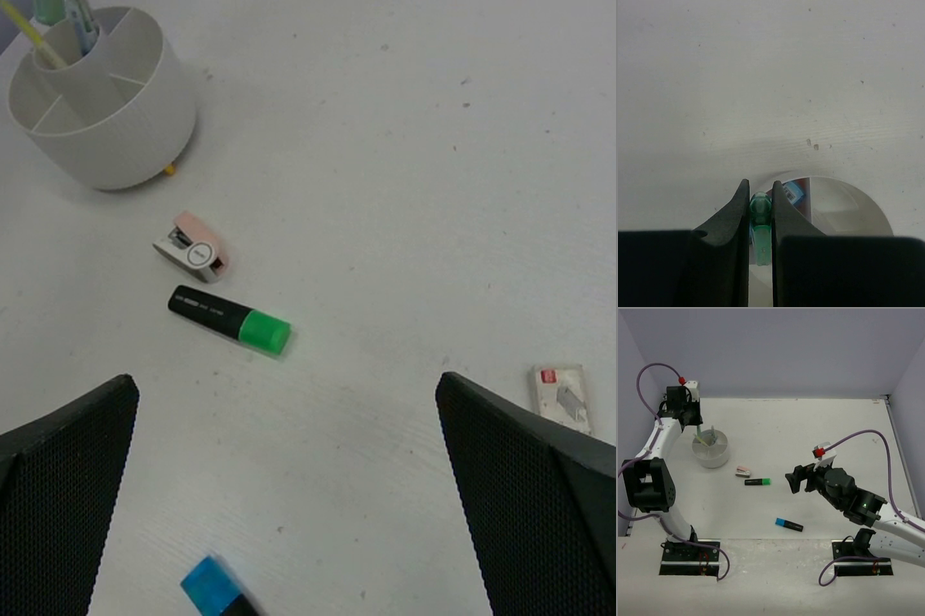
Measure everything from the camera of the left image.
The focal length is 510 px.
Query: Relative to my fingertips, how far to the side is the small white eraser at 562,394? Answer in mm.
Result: Right by 170 mm
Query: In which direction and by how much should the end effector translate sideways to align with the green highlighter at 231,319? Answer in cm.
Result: Left by 4.5 cm
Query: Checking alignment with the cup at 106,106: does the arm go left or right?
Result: Left
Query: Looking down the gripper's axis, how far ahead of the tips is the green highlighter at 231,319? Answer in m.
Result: 0.164 m
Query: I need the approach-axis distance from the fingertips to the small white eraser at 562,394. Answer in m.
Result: 0.081 m
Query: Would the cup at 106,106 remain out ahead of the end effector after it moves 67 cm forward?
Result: Nope
